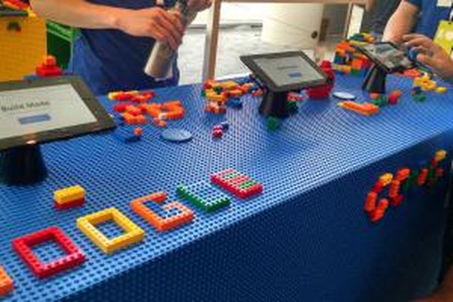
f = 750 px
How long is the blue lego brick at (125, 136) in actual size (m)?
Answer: 0.06
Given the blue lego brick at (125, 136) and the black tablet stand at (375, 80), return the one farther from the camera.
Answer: black tablet stand
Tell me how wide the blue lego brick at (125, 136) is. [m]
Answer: 0.03
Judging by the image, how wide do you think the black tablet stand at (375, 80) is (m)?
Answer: 0.08
